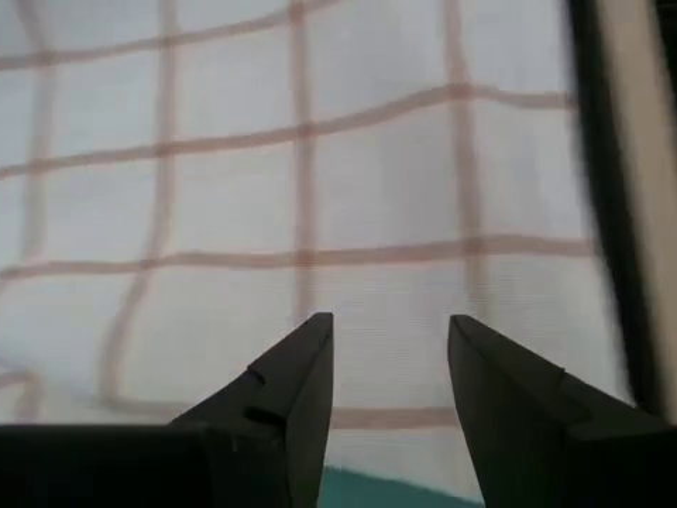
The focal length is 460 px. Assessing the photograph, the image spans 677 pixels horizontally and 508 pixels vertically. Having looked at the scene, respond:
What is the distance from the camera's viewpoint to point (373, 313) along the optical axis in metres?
0.163

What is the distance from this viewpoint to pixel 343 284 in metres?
0.168

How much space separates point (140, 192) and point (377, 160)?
9.9cm

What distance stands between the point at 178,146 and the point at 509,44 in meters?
0.144

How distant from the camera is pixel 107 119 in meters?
0.203

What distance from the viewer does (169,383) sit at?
16.6 cm

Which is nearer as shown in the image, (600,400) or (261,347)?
(600,400)

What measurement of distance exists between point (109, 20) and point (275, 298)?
16.2 cm

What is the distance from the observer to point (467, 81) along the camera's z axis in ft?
0.596

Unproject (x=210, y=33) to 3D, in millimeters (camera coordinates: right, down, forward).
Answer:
(-59, -101, 208)

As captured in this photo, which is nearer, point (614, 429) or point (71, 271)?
point (614, 429)

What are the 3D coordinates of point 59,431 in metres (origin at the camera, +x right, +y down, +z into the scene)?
(-0.022, 0.014, 0.035)

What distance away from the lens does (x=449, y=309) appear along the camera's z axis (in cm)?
15.9

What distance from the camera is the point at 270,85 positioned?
0.644 feet

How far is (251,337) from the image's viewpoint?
16.7 centimetres

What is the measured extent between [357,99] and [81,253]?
13.0 cm

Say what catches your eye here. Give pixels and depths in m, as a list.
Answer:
- pale wooden strip (636, 212): 0.159 m
